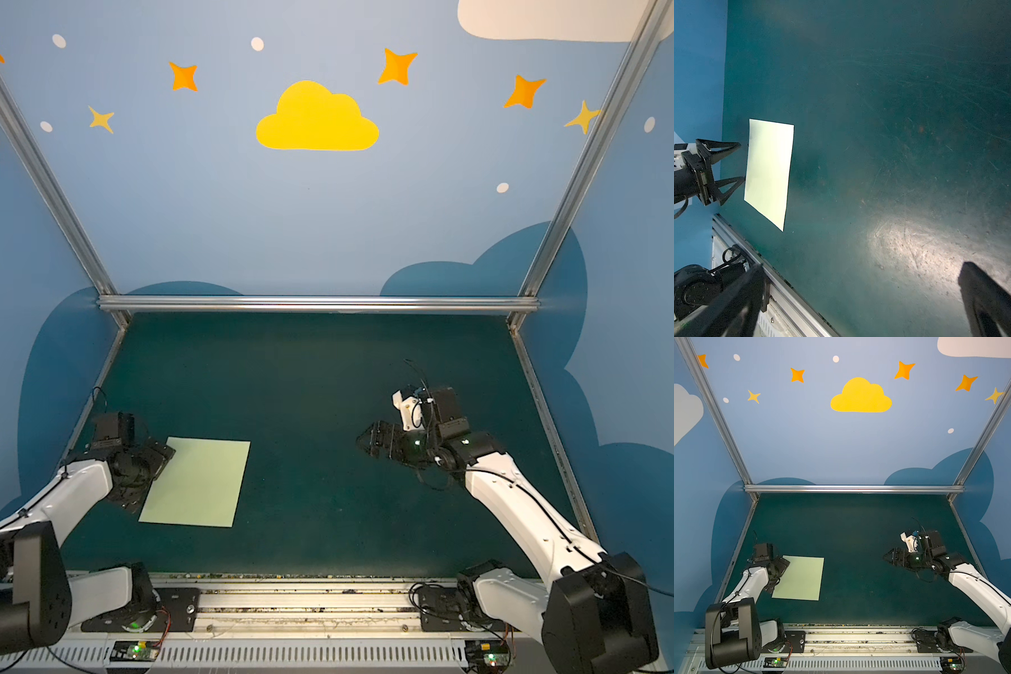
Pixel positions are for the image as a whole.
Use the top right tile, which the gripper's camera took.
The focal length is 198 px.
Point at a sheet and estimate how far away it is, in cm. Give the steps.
Position in the image: (768, 170)
Endpoints: (763, 215), (772, 122)
Apparent size = √((772 − 763)² + (215 − 122)²) = 93 px
Physical size ≈ 19.7 cm
Distance = focal length × physical size / apparent size = 198 × 19.7 / 93 = 41.9 cm
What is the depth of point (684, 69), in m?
0.574
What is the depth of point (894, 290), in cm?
23.2
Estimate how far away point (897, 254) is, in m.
0.230
